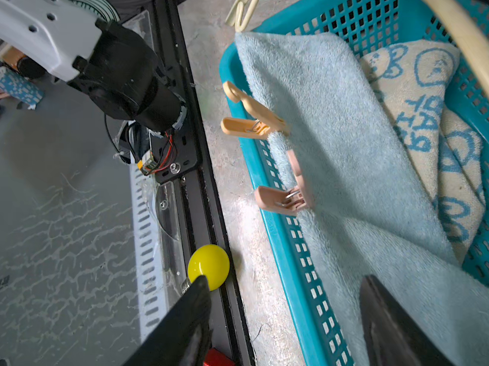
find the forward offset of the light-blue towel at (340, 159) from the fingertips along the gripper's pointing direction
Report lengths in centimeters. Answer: 14.3 centimeters.
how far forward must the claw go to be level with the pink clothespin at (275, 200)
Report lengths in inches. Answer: 2.6 inches.
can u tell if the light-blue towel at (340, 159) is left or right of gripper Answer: Right.
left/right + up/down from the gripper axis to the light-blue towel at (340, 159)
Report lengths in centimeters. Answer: Right 5.6 centimeters, down 2.5 centimeters.
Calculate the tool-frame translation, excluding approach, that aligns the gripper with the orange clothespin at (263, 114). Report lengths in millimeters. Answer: Left 13 millimeters, up 29 millimeters.
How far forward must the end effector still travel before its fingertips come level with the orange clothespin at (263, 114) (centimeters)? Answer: 10.5 centimeters.
